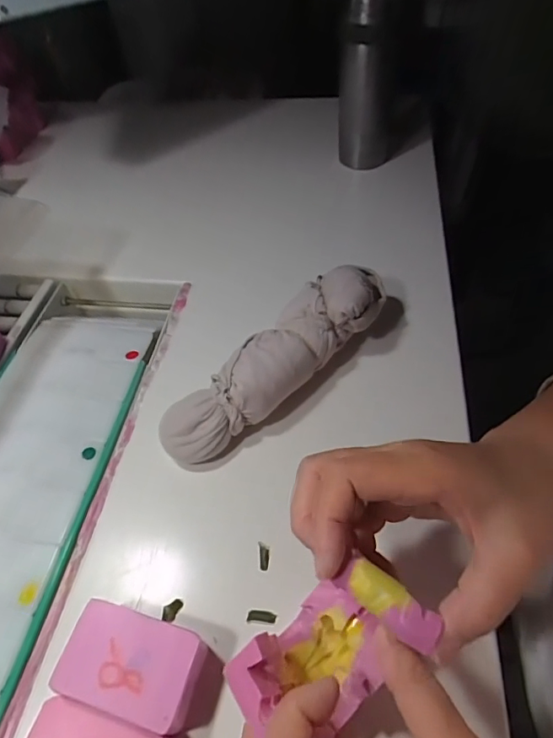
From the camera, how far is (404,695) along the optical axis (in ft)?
0.650

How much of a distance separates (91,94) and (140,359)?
109.7 centimetres

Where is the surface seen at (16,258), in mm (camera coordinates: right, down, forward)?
(-265, -113, 473)

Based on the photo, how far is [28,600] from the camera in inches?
11.20

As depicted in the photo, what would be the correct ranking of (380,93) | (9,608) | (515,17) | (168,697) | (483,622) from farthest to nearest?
1. (515,17)
2. (380,93)
3. (9,608)
4. (168,697)
5. (483,622)

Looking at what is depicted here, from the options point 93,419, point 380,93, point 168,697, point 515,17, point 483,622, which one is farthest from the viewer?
point 515,17

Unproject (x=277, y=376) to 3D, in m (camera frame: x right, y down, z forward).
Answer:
(0.001, 0.005, 0.332)

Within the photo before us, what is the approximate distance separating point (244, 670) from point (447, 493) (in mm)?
118

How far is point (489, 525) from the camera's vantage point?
0.203 metres

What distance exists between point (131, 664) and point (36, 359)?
25.7 cm

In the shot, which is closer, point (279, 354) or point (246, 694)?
point (246, 694)

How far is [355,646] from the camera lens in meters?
0.226

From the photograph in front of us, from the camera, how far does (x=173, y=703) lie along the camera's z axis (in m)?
0.232

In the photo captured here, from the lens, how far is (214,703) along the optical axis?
0.254 meters

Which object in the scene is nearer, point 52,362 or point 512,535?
point 512,535

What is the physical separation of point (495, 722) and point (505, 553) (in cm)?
10.9

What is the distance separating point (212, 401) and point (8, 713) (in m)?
0.205

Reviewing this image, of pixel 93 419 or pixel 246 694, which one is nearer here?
pixel 246 694

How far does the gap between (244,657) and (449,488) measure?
118 millimetres

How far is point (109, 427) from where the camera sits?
0.358 m

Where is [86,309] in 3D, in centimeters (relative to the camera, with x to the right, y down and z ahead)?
(-19.8, -6.2, 48.5)

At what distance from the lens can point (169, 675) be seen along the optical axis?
240mm

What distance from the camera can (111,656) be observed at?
0.802 ft
